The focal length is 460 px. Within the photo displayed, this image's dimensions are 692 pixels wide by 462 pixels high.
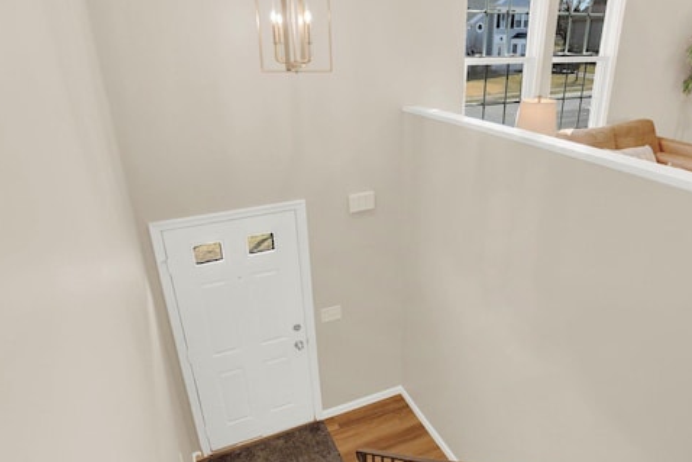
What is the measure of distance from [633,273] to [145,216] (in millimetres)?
3003

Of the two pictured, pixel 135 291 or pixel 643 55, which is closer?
pixel 135 291

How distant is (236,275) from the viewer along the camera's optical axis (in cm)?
375

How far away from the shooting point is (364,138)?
368 centimetres

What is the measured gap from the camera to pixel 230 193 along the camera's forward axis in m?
3.47

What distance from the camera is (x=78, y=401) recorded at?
0.96 metres

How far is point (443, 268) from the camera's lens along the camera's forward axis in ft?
11.6

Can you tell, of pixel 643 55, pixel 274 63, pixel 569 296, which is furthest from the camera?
pixel 643 55

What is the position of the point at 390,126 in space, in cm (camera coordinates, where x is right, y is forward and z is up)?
(37, 373, 84)

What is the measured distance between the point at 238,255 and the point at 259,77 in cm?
135

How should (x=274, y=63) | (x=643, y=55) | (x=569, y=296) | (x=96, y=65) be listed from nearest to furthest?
(x=569, y=296) < (x=96, y=65) < (x=274, y=63) < (x=643, y=55)

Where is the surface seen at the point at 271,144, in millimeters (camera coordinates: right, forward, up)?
(-540, 3453, 636)

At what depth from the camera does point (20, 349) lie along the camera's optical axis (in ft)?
2.31

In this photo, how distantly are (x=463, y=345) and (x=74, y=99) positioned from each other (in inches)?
113

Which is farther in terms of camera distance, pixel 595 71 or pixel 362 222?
pixel 595 71

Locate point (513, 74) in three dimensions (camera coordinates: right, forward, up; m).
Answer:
(1.63, 4.42, 1.51)

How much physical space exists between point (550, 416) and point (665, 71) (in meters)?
4.28

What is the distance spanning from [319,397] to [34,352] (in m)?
3.90

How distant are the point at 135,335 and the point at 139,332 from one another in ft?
0.66

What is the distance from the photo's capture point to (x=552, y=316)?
2.41m

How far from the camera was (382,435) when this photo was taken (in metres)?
4.23

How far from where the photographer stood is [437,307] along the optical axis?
373cm

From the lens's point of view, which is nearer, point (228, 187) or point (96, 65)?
point (96, 65)
